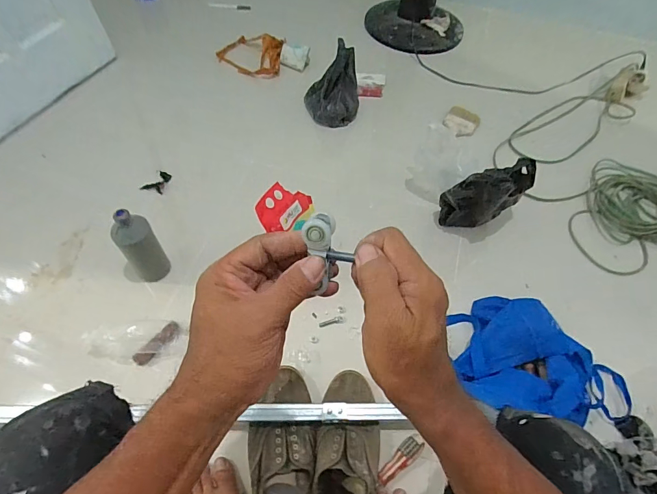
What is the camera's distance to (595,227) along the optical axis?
1030mm

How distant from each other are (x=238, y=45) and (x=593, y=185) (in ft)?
4.029

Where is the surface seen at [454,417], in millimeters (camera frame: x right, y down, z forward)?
(86, 116, 265)

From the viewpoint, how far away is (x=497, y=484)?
0.257 meters

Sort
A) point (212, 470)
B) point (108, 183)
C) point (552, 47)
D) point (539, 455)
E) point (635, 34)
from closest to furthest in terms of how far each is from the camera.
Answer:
point (539, 455) → point (212, 470) → point (108, 183) → point (635, 34) → point (552, 47)

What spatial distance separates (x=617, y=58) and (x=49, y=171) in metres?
1.899

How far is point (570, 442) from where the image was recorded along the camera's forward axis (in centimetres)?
35.6

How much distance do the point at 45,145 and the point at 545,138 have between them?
1.489 metres

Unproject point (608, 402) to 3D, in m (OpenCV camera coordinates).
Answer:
(0.562, 0.312, 0.781)

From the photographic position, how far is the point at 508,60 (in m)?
1.586

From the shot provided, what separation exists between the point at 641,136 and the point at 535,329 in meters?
1.021

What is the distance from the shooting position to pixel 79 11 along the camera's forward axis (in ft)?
3.900

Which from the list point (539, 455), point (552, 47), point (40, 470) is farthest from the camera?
point (552, 47)

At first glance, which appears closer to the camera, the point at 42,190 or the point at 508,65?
the point at 42,190

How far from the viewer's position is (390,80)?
62.35 inches

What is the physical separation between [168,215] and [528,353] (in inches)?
35.73

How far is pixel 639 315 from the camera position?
87.6 cm

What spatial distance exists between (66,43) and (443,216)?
1.225 metres

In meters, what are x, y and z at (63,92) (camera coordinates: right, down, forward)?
(-0.815, -0.475, 1.199)

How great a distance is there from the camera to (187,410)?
250 mm

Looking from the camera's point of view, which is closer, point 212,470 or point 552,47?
point 212,470

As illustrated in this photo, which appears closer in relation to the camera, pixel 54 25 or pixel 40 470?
pixel 40 470

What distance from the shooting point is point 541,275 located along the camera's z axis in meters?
0.966
